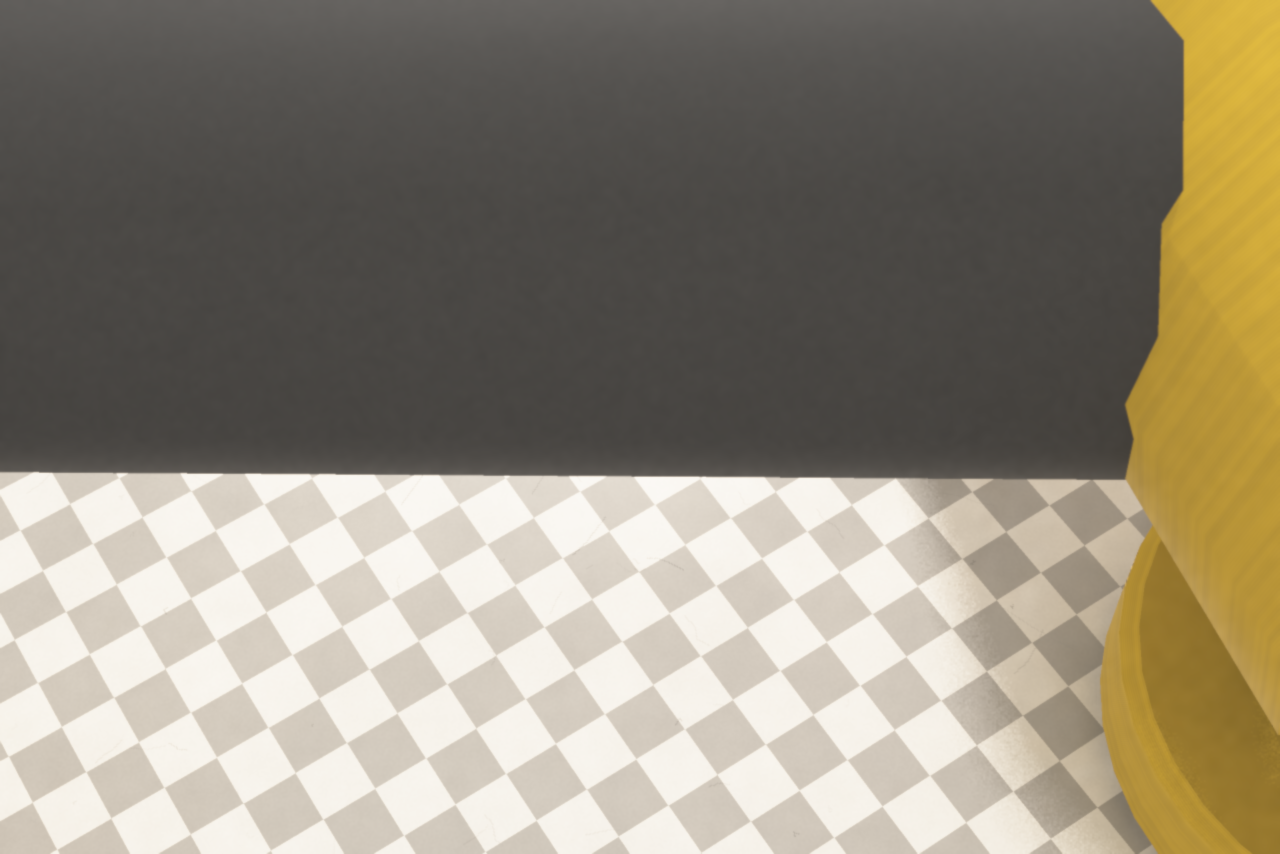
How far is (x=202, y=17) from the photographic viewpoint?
0.914 ft

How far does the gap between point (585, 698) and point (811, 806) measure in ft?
0.206

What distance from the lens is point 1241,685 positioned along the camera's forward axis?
1.582 feet

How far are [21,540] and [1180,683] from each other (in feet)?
0.981

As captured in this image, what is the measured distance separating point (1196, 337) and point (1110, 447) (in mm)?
28

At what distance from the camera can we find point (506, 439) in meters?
0.286

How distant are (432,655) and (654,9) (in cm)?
29.0

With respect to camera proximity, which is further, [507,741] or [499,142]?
[507,741]

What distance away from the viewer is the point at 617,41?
0.265 m

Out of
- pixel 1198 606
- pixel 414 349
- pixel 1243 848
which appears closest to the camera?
pixel 414 349

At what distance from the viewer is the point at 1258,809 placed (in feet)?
1.530

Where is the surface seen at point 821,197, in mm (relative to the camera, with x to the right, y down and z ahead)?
(23, -29, 258)

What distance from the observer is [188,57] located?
27.5 centimetres

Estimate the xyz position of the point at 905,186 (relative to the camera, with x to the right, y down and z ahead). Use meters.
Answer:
(0.033, -0.030, 0.256)

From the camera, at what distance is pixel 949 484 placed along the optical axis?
0.552 metres

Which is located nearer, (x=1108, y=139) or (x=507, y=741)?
(x=1108, y=139)

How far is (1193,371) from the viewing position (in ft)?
0.825

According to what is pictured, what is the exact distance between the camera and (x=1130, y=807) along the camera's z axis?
499 mm

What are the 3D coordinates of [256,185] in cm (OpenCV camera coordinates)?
(-5.0, -3.2, 27.1)

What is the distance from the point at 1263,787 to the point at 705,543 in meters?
0.154

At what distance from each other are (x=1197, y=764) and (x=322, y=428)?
26.3cm

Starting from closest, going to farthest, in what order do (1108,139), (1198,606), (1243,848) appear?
(1108,139)
(1243,848)
(1198,606)

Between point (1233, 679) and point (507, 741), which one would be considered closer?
point (1233, 679)
